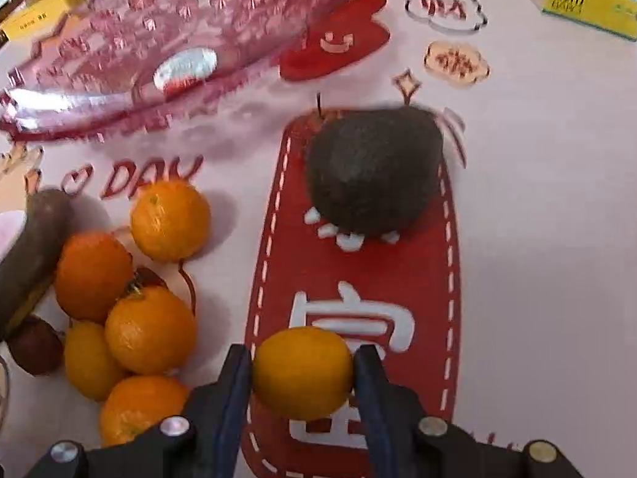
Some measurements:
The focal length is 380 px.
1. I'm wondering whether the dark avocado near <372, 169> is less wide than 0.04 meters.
No.
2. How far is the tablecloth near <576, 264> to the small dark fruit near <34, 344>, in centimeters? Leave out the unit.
28.1
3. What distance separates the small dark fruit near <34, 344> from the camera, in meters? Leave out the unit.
0.151
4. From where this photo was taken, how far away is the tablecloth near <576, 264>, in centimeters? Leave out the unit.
15.8
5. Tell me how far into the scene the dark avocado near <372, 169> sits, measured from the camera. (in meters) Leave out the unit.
0.139
